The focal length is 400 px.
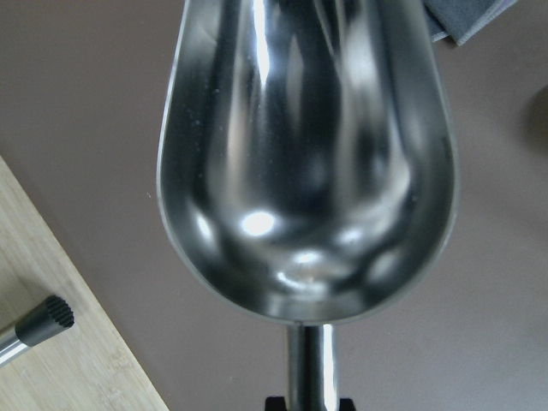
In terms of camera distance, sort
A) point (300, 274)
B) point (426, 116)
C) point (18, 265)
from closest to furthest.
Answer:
point (300, 274), point (426, 116), point (18, 265)

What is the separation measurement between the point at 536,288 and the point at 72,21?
52.5 centimetres

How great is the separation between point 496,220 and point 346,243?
0.338 m

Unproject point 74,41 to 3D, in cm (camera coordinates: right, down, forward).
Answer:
(-18.7, -15.1, 36.7)

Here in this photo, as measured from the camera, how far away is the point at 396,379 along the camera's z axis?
0.392 meters

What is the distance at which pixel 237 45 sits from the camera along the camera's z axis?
0.140 metres

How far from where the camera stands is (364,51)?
147 mm

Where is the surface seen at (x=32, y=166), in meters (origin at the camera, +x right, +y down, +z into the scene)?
(-0.223, -0.035, 0.362)

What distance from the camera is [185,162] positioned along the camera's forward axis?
0.141 m

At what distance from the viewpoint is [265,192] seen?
13.3 centimetres

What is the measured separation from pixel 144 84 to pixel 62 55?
0.079m

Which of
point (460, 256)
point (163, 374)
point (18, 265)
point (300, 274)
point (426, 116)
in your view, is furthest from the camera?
point (460, 256)

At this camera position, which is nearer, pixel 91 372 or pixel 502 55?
pixel 91 372

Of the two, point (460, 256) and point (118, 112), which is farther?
point (460, 256)

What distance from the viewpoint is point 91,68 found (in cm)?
36.8

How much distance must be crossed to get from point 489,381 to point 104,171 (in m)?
0.432

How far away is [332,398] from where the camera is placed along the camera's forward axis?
0.389 feet

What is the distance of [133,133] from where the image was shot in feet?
1.216

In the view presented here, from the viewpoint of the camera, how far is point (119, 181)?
1.211 feet

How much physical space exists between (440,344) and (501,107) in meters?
0.248

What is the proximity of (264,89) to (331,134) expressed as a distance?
2.8cm

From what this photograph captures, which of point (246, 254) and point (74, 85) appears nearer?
point (246, 254)

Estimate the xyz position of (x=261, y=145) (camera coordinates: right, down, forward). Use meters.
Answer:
(-0.005, -0.020, 0.135)
